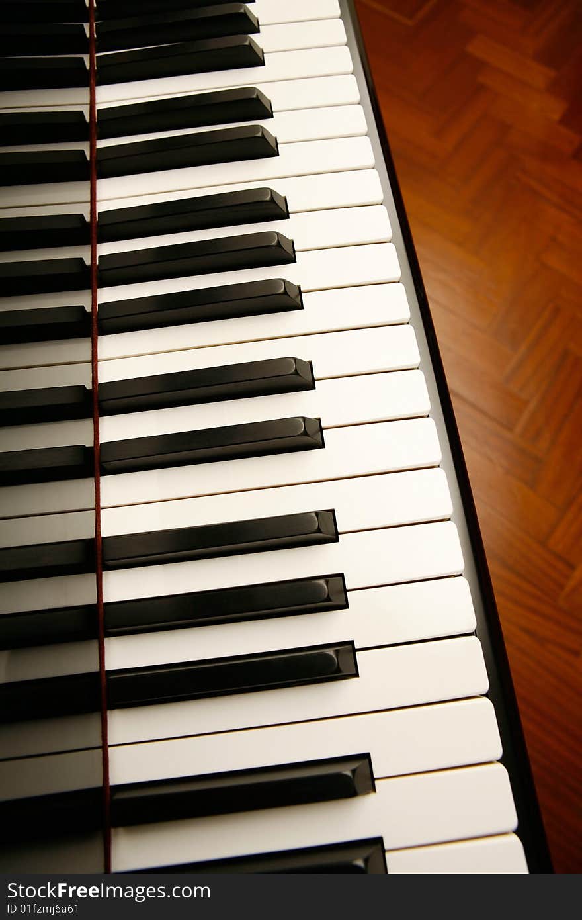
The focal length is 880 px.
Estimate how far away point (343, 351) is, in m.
0.357
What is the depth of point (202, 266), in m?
0.365
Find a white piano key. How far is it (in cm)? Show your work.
Position in the image: (332, 819)
Edge pixels: (112, 849), (509, 797)
Span in the image = √((509 - 112)² + (849 - 797)²) = 400 px
Actual span ≈ 14.2 cm
Depth = focal length × actual span / span in the image = 880 × 14.2 / 400 = 31.2 cm
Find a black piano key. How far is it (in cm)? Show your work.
Position in the image: (240, 791)
Edge pixels: (111, 808), (370, 775)
Span in the image = √((370 - 111)² + (808 - 775)²) = 261 px
Actual span ≈ 9.2 cm
Depth = focal length × actual span / span in the image = 880 × 9.2 / 261 = 31.0 cm
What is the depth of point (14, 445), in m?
0.330
